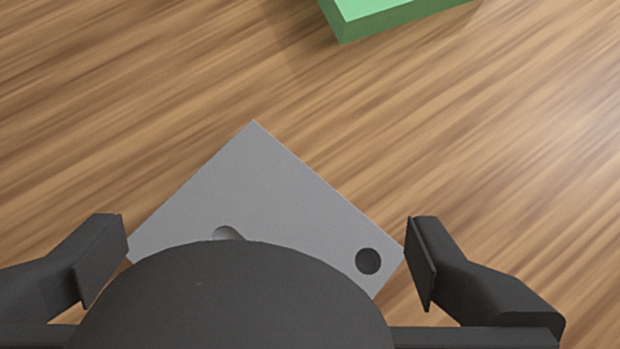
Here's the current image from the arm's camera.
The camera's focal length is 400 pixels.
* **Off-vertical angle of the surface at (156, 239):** 90 deg
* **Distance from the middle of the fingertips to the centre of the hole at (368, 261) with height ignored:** 0.049m
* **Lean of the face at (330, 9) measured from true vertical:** 0 deg
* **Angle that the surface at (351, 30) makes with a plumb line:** 0 deg
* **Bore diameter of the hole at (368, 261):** 0.014m
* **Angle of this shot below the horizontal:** 72 deg
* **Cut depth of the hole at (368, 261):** 0.010m
